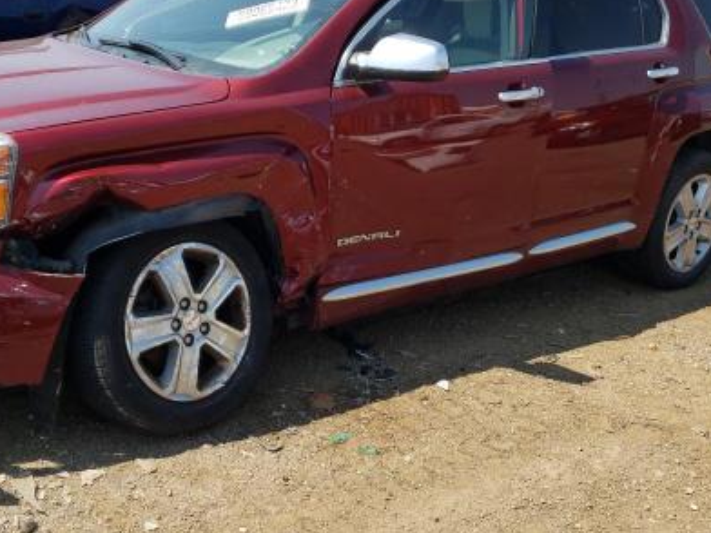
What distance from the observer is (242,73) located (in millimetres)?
3515

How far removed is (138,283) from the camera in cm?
317

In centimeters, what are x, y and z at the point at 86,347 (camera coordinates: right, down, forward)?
(-88, 27, 312)

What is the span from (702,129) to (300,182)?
9.12 ft

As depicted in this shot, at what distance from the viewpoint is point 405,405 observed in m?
3.85

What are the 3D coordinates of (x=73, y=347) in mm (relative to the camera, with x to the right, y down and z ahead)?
(-934, 269, 3150)

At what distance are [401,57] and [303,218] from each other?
0.69 meters

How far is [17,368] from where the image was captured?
298 centimetres

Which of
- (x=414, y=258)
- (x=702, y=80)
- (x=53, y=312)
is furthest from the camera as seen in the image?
(x=702, y=80)

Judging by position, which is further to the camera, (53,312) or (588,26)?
(588,26)

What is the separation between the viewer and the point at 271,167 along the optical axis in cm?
340

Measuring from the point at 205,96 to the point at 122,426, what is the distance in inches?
46.8

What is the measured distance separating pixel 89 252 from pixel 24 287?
24 cm

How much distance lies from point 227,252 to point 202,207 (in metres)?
0.23

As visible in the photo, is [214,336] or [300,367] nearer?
[214,336]

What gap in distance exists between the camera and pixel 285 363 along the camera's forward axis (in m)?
4.12

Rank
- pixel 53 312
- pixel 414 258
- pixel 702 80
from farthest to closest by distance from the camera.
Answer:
pixel 702 80 > pixel 414 258 > pixel 53 312

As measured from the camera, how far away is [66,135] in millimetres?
2952

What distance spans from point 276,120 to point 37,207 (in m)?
0.94

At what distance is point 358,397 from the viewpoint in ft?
12.7

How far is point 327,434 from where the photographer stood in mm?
3568

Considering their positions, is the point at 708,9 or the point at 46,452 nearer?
the point at 46,452

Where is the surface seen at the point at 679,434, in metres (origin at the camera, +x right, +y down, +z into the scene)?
(1.24, 0.64, 3.89)
